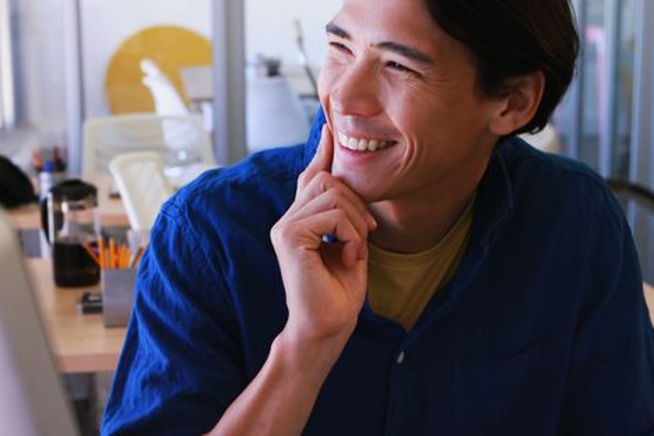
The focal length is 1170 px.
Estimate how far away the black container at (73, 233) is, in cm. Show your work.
Edges: (66, 180), (77, 288)
True size parallel to the image plane: about 24.7 cm
Size in the image = sqrt((77 - 66)^2 + (288 - 180)^2) = 109 px
Depth = focal length * true size / size in the image = 1170 * 24.7 / 109 = 265.1 cm
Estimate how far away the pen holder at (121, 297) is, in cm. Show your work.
Edges: (119, 268), (116, 327)
True size parallel to the image plane: about 11.2 cm
Size in the image = sqrt((119 - 116)^2 + (327 - 268)^2) = 59 px
Depth = focal length * true size / size in the image = 1170 * 11.2 / 59 = 222.1 cm
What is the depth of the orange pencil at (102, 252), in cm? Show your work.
Edges: (102, 236), (104, 268)
True size parallel to the image plane: about 6.7 cm
Size in the image = sqrt((104 - 102)^2 + (268 - 236)^2) = 32 px
Depth = focal length * true size / size in the image = 1170 * 6.7 / 32 = 245.0 cm
